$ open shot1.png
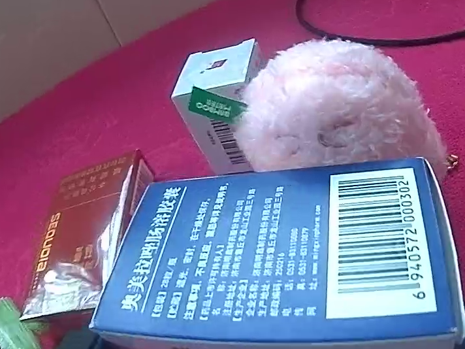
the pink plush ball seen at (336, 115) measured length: 2.2 inches.
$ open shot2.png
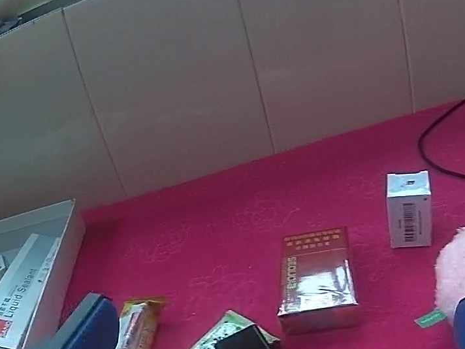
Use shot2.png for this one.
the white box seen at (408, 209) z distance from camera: 11.3 inches.
